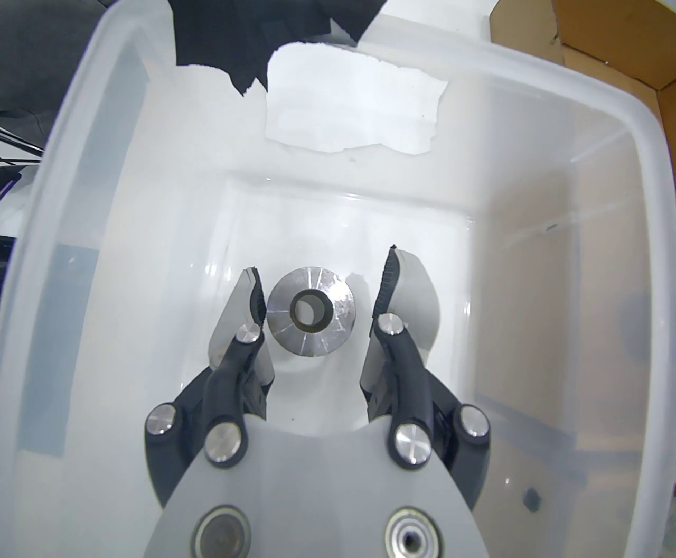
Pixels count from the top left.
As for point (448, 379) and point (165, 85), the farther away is point (448, 379).
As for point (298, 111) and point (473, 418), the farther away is point (298, 111).
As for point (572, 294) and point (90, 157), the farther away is point (572, 294).
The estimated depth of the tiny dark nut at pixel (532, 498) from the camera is 10.0 centimetres.
